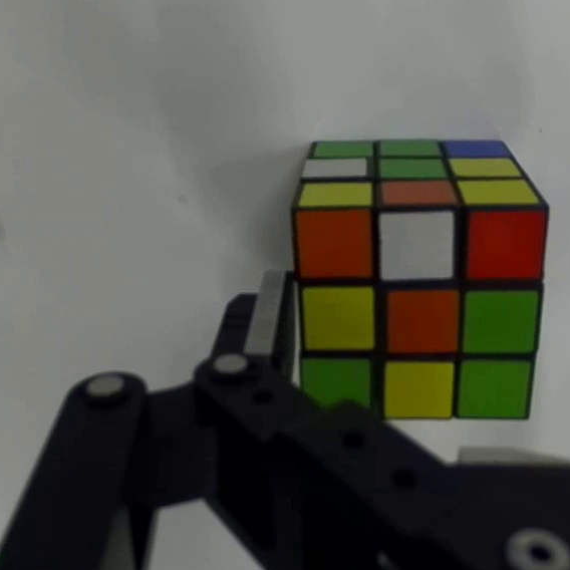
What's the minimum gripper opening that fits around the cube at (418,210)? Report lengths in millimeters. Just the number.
52
